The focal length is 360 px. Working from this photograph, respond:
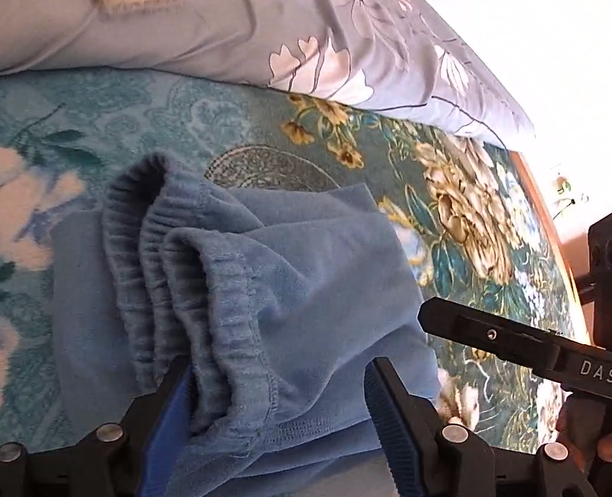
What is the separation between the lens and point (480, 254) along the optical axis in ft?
1.457

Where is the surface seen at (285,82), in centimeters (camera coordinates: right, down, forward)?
(-1.6, -14.9, 30.1)

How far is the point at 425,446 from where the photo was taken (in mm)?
74

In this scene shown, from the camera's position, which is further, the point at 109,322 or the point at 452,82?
the point at 452,82

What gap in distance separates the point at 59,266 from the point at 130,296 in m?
0.048

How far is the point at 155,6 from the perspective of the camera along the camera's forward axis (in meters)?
0.190

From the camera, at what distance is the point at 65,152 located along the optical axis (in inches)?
6.81

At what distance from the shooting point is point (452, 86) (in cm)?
47.4

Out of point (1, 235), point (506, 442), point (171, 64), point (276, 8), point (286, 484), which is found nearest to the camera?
point (1, 235)

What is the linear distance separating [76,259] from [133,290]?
0.133ft

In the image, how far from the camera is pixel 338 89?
0.333m

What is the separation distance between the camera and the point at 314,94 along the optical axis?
0.328 meters

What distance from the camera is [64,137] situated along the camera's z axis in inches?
6.88

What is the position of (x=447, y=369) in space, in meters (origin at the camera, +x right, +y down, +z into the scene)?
(0.134, 0.111, 0.308)

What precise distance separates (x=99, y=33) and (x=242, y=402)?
9.13 inches

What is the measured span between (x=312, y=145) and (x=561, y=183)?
1.842 meters

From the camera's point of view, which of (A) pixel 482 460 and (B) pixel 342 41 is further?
(B) pixel 342 41

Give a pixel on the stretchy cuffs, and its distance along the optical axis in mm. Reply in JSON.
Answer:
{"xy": [179, 264], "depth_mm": 130}
